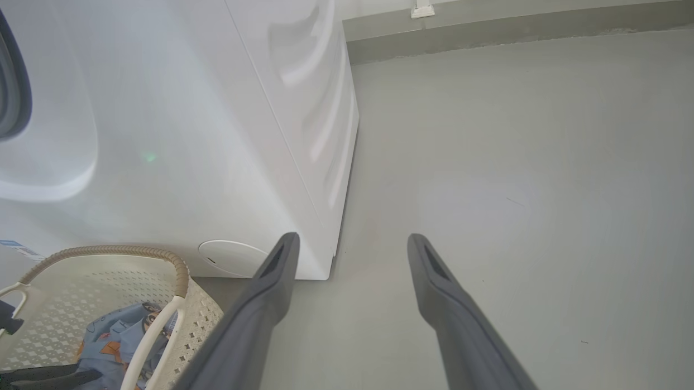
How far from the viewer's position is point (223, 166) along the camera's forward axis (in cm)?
23.0

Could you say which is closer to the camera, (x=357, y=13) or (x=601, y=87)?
(x=601, y=87)

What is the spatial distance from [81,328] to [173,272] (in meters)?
0.220

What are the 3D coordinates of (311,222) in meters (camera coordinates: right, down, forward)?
(-0.043, 0.034, 0.327)

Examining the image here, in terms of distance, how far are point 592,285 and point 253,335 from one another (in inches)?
17.01

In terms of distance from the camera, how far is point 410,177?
0.524 m

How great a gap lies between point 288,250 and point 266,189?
0.536 feet

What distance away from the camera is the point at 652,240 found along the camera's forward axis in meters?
0.351

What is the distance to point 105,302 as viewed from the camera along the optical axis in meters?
0.413

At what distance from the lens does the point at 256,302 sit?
0.073 m

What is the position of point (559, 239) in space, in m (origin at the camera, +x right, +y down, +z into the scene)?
(0.301, 0.063, 0.380)

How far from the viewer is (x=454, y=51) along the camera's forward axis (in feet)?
2.779

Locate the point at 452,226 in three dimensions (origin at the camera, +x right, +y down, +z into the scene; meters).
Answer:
(0.166, 0.050, 0.431)

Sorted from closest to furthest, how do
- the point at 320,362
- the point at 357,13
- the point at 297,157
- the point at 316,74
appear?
the point at 297,157, the point at 320,362, the point at 316,74, the point at 357,13

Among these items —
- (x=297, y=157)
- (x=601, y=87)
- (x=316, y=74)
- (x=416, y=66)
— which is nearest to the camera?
(x=297, y=157)

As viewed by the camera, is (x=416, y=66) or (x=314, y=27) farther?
(x=416, y=66)

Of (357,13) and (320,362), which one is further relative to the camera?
(357,13)

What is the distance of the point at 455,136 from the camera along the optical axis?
0.578 m

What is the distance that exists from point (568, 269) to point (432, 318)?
0.382m

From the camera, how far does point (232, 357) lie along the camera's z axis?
0.057 meters

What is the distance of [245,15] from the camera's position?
21.0 cm

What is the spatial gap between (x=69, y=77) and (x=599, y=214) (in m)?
0.623

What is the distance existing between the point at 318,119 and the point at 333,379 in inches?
12.95
